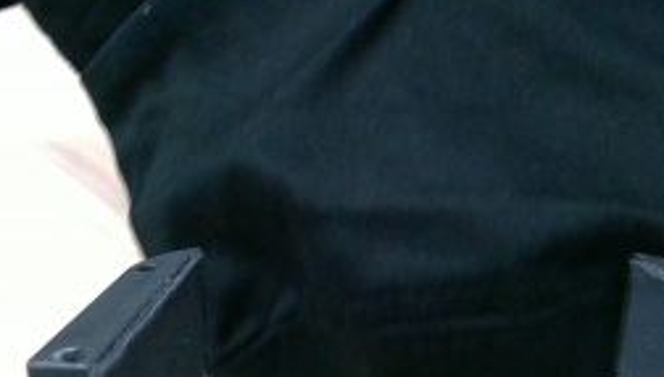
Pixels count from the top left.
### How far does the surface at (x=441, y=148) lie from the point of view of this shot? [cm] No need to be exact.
12

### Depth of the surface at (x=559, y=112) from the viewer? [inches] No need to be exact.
5

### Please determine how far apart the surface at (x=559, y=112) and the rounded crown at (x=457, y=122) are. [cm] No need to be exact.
2

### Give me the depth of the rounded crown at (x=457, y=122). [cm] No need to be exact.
12

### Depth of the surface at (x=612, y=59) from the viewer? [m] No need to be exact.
0.12

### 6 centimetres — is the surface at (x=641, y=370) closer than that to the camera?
no

